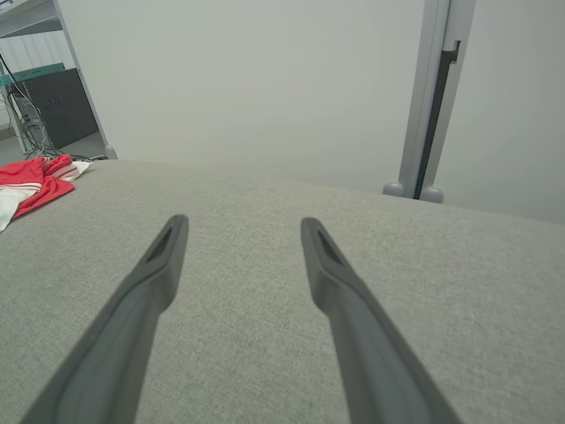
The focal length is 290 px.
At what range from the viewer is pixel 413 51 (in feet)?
1.608

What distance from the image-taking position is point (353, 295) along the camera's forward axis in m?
0.075

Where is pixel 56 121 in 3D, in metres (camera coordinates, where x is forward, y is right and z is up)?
(1.682, -1.472, 0.597)

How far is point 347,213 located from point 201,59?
55.7 centimetres

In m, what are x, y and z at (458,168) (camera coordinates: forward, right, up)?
(0.558, 0.319, 0.080)

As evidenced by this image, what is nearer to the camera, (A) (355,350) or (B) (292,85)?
(A) (355,350)

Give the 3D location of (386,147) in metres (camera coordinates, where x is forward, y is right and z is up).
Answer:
(0.587, 0.201, 0.127)

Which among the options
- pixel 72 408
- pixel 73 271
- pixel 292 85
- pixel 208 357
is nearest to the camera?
pixel 72 408

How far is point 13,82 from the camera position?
1426mm

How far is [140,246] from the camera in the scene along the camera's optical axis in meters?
0.270

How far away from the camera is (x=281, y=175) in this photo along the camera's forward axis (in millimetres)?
725

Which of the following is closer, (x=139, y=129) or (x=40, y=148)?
(x=139, y=129)

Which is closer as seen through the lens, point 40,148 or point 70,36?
point 70,36

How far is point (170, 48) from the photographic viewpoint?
0.671m

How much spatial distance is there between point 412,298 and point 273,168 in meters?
0.557

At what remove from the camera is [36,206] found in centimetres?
35.6

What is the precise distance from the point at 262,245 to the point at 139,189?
233 mm

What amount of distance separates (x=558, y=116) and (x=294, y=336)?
53.8 centimetres

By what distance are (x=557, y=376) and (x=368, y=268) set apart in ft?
0.387

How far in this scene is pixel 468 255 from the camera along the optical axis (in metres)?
0.251

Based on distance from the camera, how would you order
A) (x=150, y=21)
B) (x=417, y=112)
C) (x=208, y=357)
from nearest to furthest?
(x=208, y=357) < (x=417, y=112) < (x=150, y=21)

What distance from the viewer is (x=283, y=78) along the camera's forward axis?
598mm

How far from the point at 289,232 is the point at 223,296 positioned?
0.097 m
